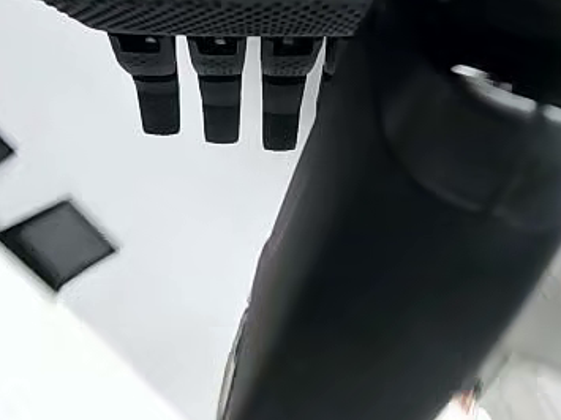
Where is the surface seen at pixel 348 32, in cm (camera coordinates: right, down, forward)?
(1.2, -3.0, 7.8)

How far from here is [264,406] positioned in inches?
2.82

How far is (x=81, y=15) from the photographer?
0.07m

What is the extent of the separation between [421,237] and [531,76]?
20mm

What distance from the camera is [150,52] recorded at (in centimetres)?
12.2

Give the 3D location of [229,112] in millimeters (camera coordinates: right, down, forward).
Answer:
(-18, -35, 167)

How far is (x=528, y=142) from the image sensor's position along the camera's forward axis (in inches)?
1.83

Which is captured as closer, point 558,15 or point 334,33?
point 558,15

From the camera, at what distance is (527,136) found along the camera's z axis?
4.6cm

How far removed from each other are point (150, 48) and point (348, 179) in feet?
0.29

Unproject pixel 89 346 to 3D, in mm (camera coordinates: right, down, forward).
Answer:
(-357, 254, 887)

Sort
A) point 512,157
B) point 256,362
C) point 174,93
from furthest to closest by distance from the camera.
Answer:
1. point 174,93
2. point 256,362
3. point 512,157

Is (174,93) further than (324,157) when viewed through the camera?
Yes

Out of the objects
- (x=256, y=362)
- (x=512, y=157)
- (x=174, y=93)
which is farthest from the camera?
(x=174, y=93)

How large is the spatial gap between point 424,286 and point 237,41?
10.0 centimetres

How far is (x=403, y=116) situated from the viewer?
0.05 metres

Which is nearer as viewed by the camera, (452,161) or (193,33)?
(452,161)

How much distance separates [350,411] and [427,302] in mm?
22

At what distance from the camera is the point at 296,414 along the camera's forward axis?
71 millimetres

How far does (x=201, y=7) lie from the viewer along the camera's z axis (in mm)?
66

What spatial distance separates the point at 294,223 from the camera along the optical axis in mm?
59
